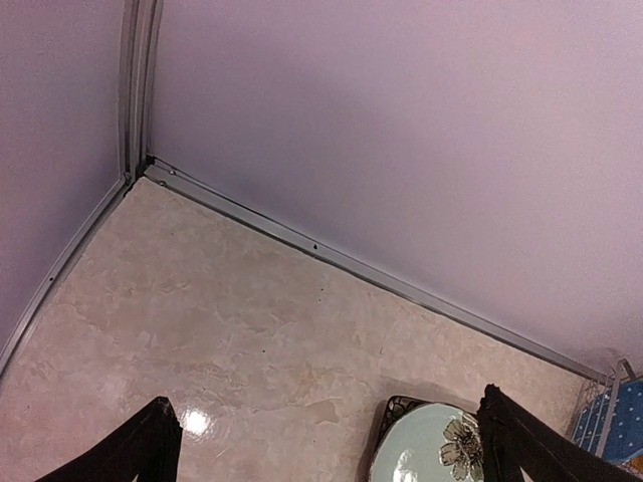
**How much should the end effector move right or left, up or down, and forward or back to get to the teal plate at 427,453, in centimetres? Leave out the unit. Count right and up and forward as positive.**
[12.6, -30.3, 15.2]

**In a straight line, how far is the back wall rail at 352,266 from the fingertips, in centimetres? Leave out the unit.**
41.8

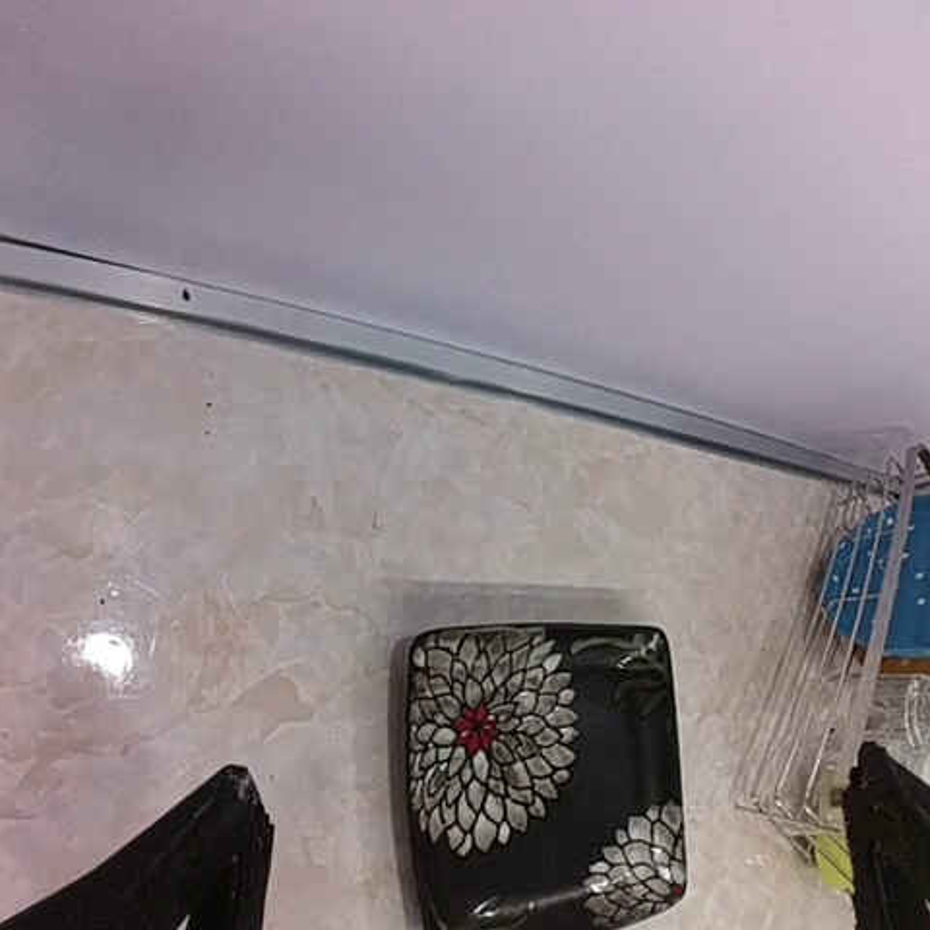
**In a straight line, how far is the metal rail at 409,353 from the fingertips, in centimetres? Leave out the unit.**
36.4

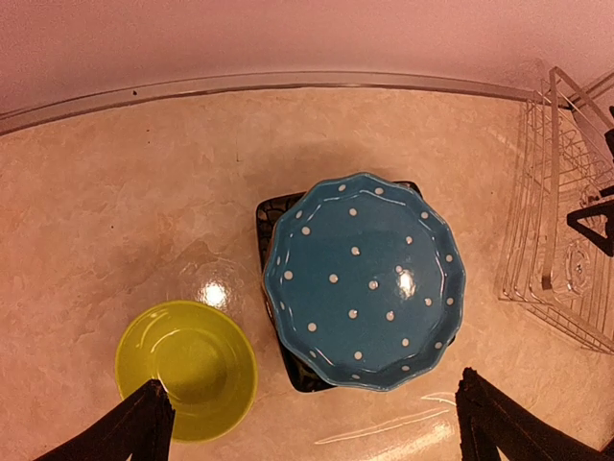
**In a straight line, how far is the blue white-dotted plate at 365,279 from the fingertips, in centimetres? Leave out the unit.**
21.3

